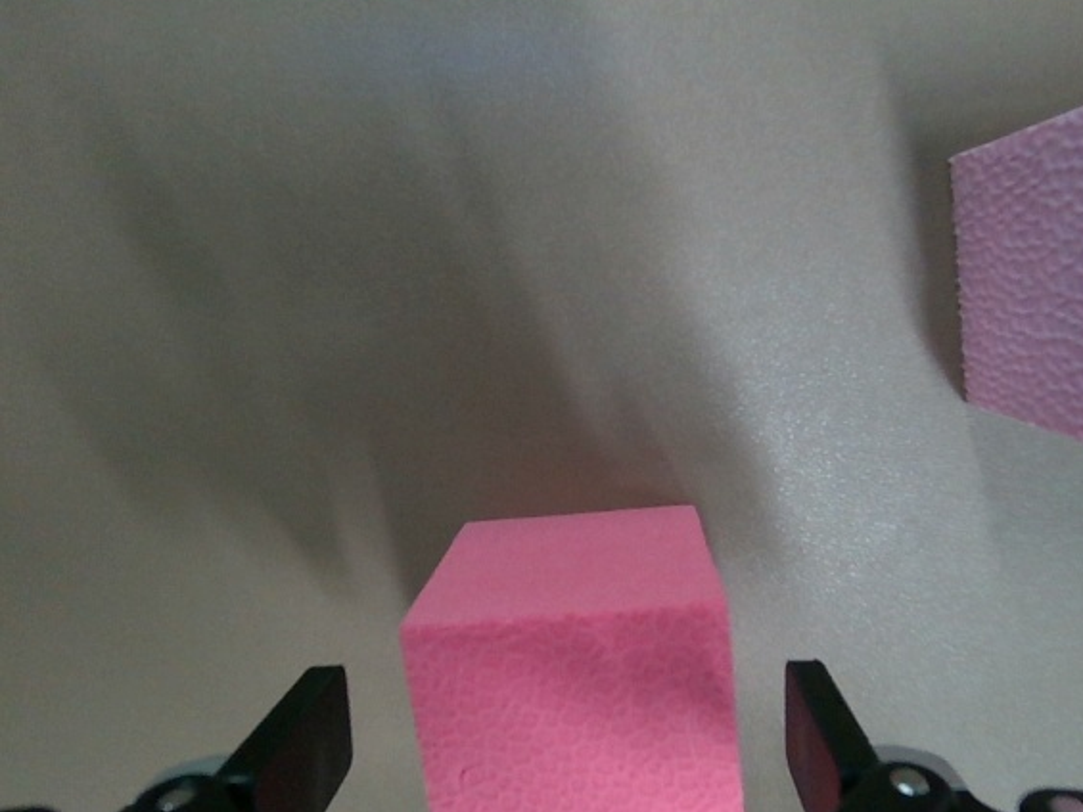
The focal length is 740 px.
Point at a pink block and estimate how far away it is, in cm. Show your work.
Position in the image: (568, 654)
Edge pixels: (412, 706), (733, 680)
Size in the image = √((733 − 412)² + (706 − 680)²) = 322 px
Physical size ≈ 5.7 cm
Depth = focal length × physical size ÷ size in the image = 740 × 5.7 ÷ 322 = 13.1 cm
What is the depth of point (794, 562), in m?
0.19
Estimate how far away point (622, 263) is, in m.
0.18
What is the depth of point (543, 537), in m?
0.17
